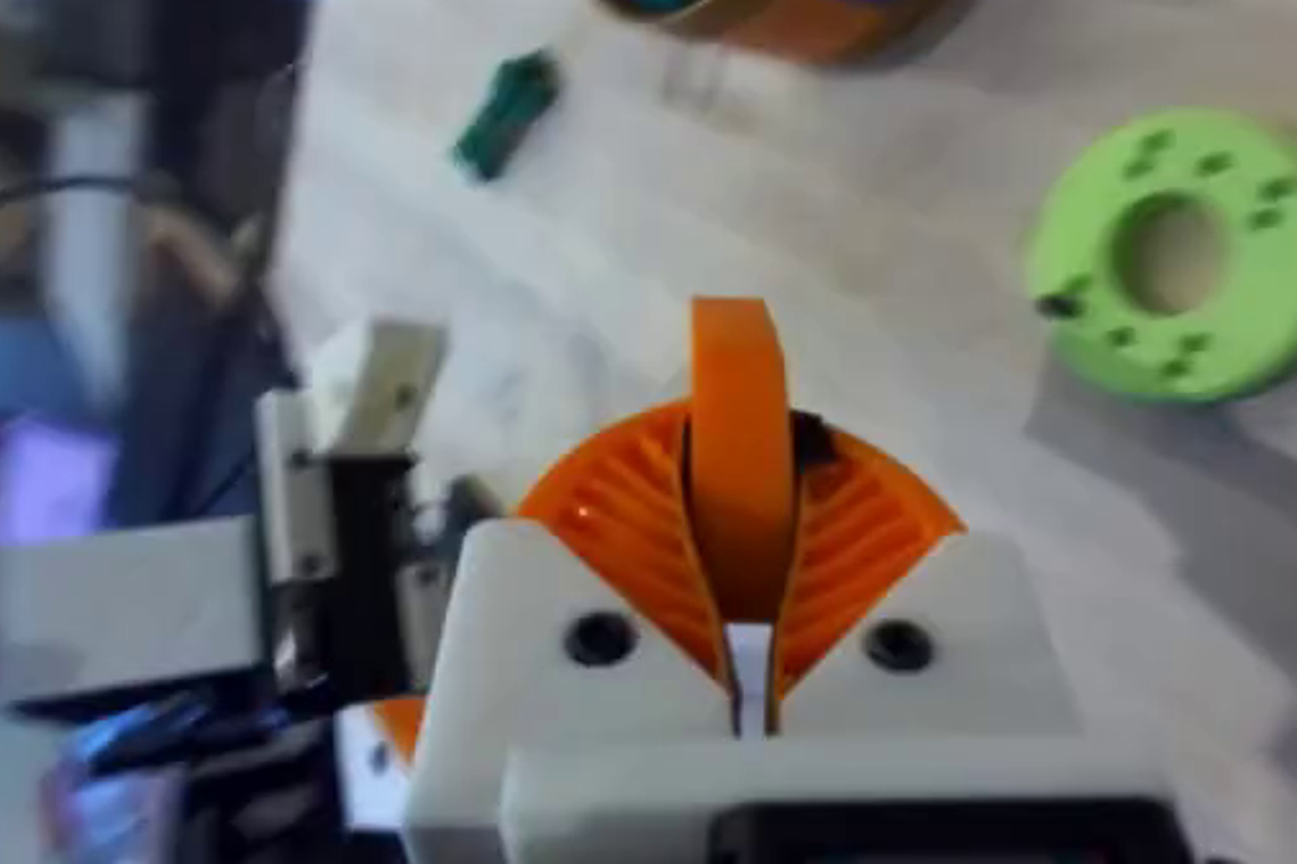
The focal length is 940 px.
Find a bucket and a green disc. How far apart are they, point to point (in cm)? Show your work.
Bucket: pixel (816, 1), depth ~ 32.7 cm
Green disc: pixel (1193, 157), depth ~ 27.3 cm
Difference in the image plane ~ 12.5 cm
Depth difference = 32.7 - 27.3 = 5.4 cm
Straight-line distance = sqrt(difference in the image plane**2 + depth difference**2) = sqrt(12.5**2 + 5.4**2) = 13.6 cm
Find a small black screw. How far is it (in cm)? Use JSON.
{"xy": [895, 642], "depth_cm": 13.4}
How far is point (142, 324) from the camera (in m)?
1.12
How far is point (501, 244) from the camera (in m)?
0.61
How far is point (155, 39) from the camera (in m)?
1.94
